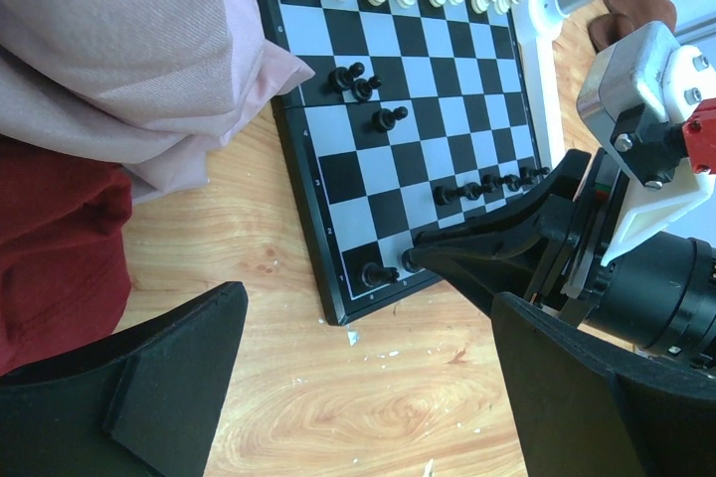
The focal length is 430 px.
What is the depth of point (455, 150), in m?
0.36
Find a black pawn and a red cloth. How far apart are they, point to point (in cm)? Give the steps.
Black pawn: at (341, 77), depth ~ 28.0 cm
Red cloth: at (34, 203), depth ~ 14.8 cm
Offset in the image plane ~ 13.7 cm
Depth offset = 28.0 - 14.8 = 13.2 cm
Total distance = sqrt(offset in the image plane**2 + depth offset**2) = sqrt(13.7**2 + 13.2**2) = 19.0 cm
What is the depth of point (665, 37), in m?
0.14
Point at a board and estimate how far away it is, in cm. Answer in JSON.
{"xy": [439, 50], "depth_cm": 35.2}
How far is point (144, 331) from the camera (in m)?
0.10
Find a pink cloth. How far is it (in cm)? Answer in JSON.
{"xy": [127, 81], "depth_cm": 9.4}
